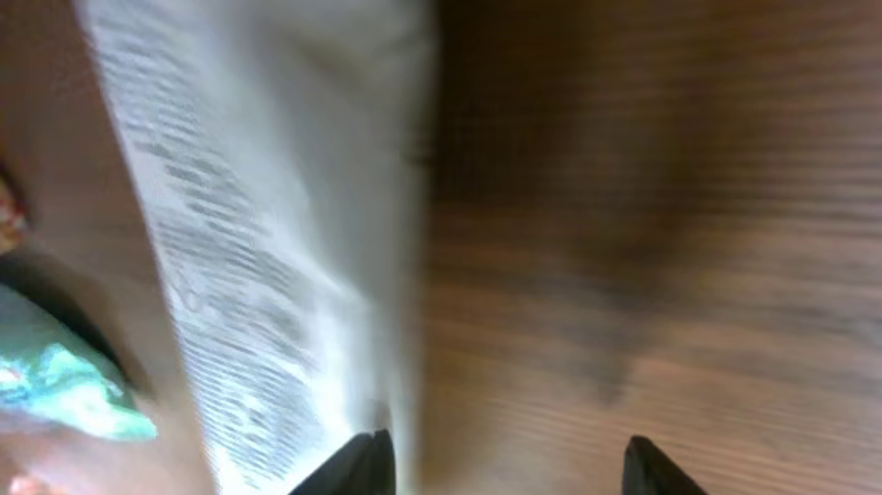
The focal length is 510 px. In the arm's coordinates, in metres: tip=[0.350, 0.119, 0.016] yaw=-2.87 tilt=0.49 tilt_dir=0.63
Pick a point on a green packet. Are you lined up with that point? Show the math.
Green packet: at (59, 379)
Where the gripper would land: (544, 377)
Gap right in the picture ~ -0.224 m
Gap up in the picture ~ -0.085 m
Picture right, in the arm's axes = (cos(yaw), sin(yaw)) = (cos(-2.87), sin(-2.87)) = (-0.963, -0.268)
Picture up, in the arm's axes = (-sin(yaw), cos(yaw)) = (0.268, -0.963)
Move = gap right * picture right + gap up * picture up = -0.224 * (-0.963, -0.268) + (-0.085) * (0.268, -0.963) = (0.193, 0.142) m
Target = tip + move = (0.350, 0.119) + (0.193, 0.142) = (0.543, 0.261) m
Distance to move = sqrt(0.193**2 + 0.142**2) = 0.240 m
Lined up (within 0.02 m)? 0.240 >= 0.02, so no
